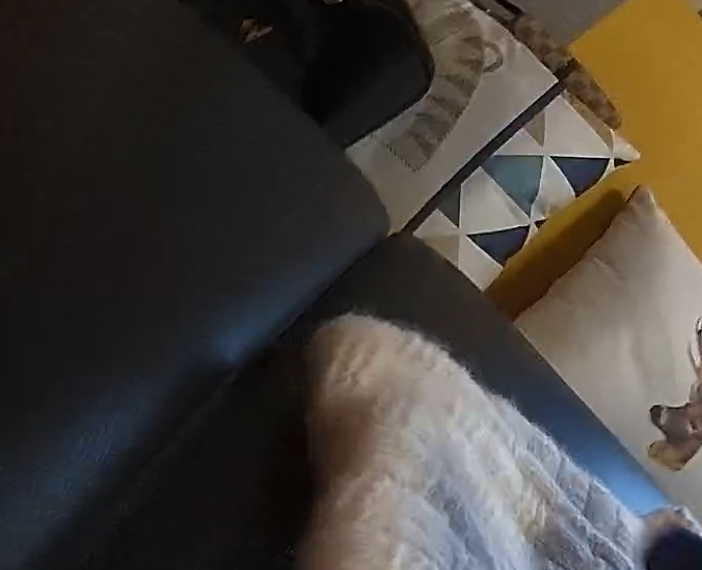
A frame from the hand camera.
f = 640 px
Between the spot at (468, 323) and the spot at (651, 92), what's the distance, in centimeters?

64 cm

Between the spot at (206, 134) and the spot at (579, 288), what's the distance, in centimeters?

60 cm

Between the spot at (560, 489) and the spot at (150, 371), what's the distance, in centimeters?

13 cm

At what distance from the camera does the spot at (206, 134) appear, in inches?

11 in

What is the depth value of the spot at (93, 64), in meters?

0.26 m

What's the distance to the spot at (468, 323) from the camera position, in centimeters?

34 cm

